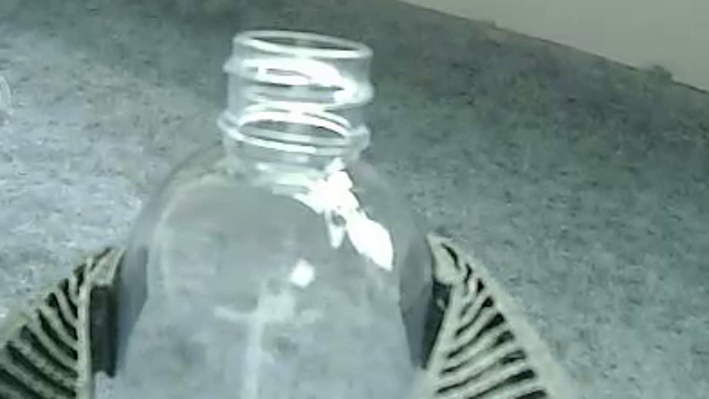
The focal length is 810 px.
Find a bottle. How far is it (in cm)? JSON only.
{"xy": [276, 275], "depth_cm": 10.7}
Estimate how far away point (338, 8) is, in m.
0.480
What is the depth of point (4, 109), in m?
0.360
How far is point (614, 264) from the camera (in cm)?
31.7
